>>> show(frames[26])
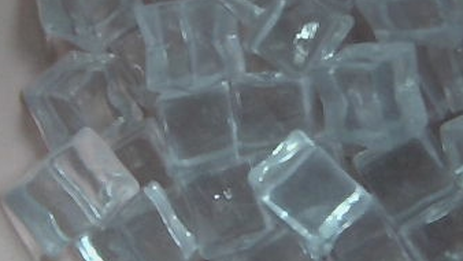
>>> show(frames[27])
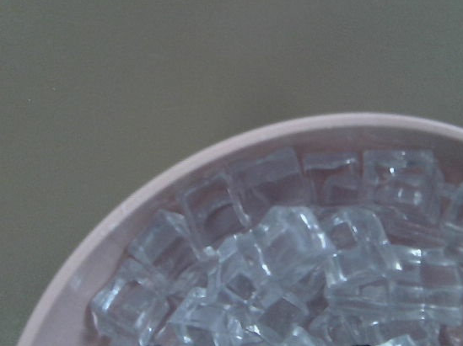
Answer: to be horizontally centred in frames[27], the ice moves left.
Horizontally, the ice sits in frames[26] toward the left.
